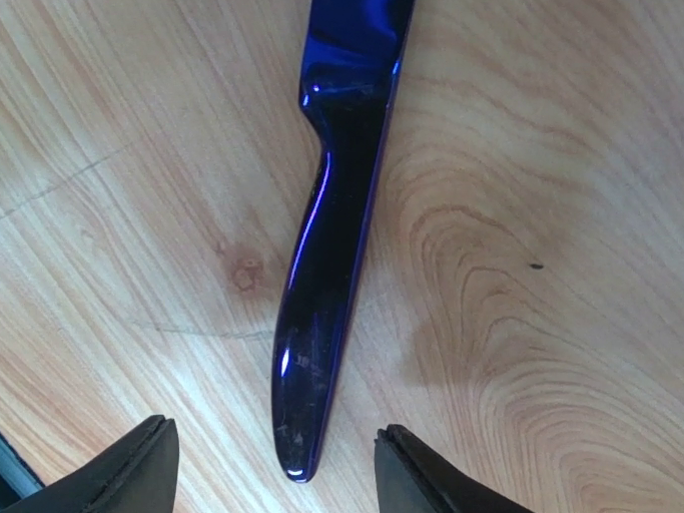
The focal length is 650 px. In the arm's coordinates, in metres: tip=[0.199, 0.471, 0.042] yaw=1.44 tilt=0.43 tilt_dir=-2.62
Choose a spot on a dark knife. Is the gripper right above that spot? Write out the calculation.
Dark knife: at (359, 23)
Where the gripper would land: (293, 377)
Gap right in the picture ~ 0.012 m
Gap up in the picture ~ 0.081 m
Picture right, in the arm's axes = (cos(yaw), sin(yaw)) = (cos(1.44), sin(1.44)) = (0.130, 0.991)
Picture up, in the arm's axes = (-sin(yaw), cos(yaw)) = (-0.991, 0.130)
Move = gap right * picture right + gap up * picture up = 0.012 * (0.130, 0.991) + 0.081 * (-0.991, 0.130) = (-0.079, 0.022) m
Target = tip + move = (0.199, 0.471) + (-0.079, 0.022) = (0.120, 0.493) m
Distance to move = sqrt((-0.079)**2 + 0.022**2) = 0.082 m
Lined up (within 0.02 m)? 0.082 >= 0.02, so no
